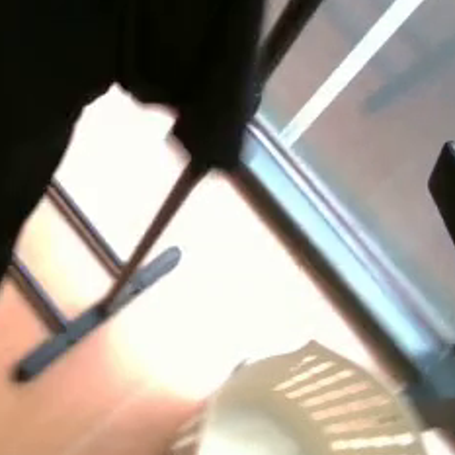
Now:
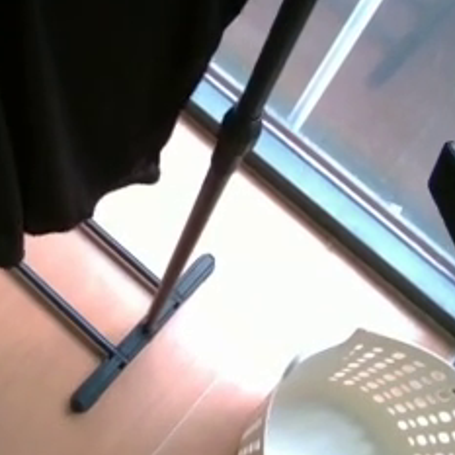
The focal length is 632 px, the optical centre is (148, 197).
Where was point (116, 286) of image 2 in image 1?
[81, 263]
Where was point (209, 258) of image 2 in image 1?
[176, 251]
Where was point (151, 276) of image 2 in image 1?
[116, 259]
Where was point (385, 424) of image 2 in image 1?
[319, 443]
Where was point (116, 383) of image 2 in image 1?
[63, 359]
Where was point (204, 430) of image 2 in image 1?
[141, 420]
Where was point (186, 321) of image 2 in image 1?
[143, 308]
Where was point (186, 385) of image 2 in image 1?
[132, 371]
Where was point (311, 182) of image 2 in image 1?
[288, 195]
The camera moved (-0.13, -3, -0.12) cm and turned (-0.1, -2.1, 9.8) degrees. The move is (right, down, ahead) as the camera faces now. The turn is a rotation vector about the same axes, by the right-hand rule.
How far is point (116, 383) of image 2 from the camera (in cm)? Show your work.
Match in image 1: (63, 359)
Lens distortion: small
Without the rotation = (63, 359) rotated by (0.1, 2.1, -9.8) degrees = (115, 367)
Shift in y = 367 − 383 = -16 px
Pixels from centre = 367 − 197 = 170 px
Depth = (focal length × move down − pixels from centre × move ahead) / shift = (632 × (-3) − 170 × (-0.12)) / (-16) = (-1896 − (-20.4)) / (-16) = -1875.6 / (-16) = 117.2 cm
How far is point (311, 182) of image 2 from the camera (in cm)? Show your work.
Match in image 1: (288, 195)
Lens distortion: small
Without the rotation = (288, 195) rotated by (0.1, 2.1, -9.8) degrees = (310, 168)
Shift in y = 168 − 182 = -14 px
Pixels from centre = 168 − 197 = -29 px
Depth = (focal length × move down − pixels from centre × move ahead) / shift = (632 × (-3) − (-29) × (-0.12)) / (-14) = (-1896 − 3.48) / (-14) = -1899.48 / (-14) = 135.7 cm
